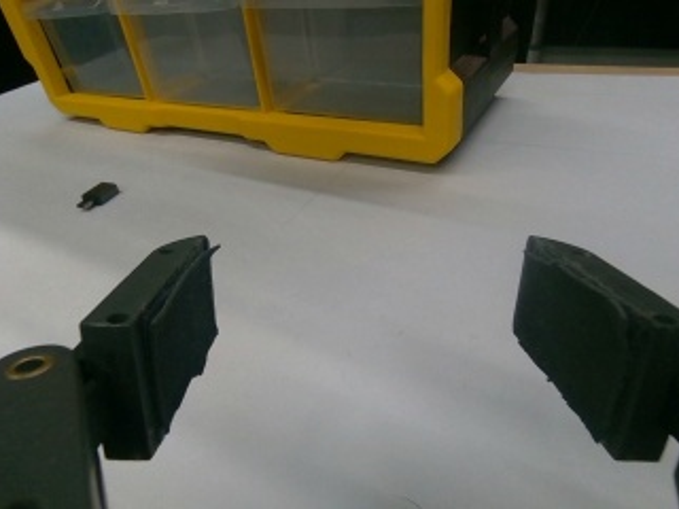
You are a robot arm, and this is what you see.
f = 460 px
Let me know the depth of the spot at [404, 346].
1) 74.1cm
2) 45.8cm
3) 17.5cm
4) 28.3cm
3) 17.5cm
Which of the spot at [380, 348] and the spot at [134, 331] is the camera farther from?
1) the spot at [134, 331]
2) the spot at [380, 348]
2) the spot at [380, 348]
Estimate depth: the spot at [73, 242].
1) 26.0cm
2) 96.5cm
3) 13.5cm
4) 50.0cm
1) 26.0cm
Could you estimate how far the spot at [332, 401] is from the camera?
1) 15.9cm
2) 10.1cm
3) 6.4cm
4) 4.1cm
1) 15.9cm
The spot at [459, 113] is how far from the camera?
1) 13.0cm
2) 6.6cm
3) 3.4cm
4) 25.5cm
4) 25.5cm
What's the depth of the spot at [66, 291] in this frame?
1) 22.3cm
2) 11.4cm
1) 22.3cm
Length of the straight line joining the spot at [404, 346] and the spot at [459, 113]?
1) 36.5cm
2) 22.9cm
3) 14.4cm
3) 14.4cm
